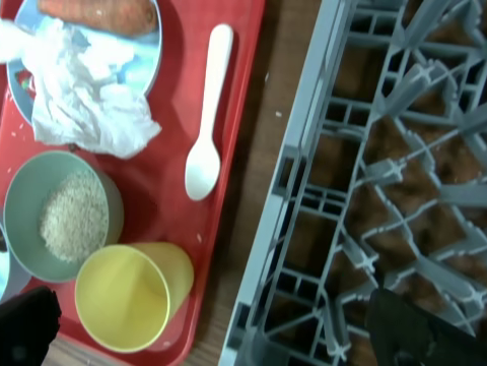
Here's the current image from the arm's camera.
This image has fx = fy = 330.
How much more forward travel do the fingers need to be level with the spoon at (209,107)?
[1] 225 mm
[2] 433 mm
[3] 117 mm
[1] 225 mm
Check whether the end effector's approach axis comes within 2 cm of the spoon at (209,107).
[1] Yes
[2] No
[1] Yes
